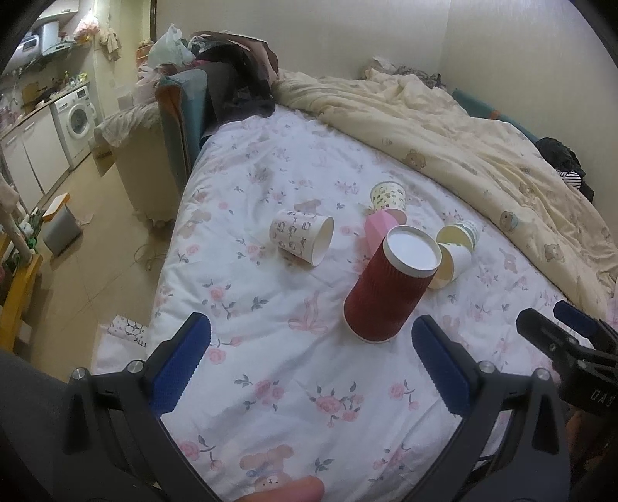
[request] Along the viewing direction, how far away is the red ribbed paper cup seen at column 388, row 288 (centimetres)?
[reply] About 21.5cm from the camera.
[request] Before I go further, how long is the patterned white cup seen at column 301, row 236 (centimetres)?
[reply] Roughly 9.2cm.
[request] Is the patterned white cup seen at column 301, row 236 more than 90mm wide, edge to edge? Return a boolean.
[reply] False
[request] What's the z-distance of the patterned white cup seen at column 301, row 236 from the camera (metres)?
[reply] Maybe 0.304m.
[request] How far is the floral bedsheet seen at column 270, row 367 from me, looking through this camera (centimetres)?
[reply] I'd estimate 22.7cm.
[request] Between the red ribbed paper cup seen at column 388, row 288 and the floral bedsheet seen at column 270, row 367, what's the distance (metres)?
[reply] ~0.146m
